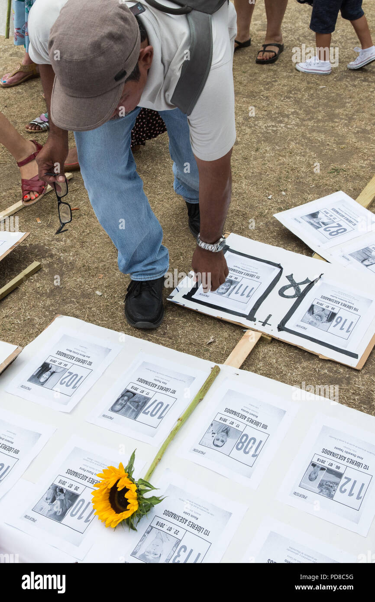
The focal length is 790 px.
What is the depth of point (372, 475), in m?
2.04
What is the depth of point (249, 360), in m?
2.34
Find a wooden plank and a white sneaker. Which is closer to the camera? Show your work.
Wooden plank: pixel (243, 348), depth ~ 233.1 cm
White sneaker: pixel (315, 66), depth ~ 356.8 cm
Depths: 233.1 < 356.8
Closer: wooden plank
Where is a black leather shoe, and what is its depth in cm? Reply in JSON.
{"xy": [145, 303], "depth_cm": 242.9}
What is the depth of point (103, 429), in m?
2.15
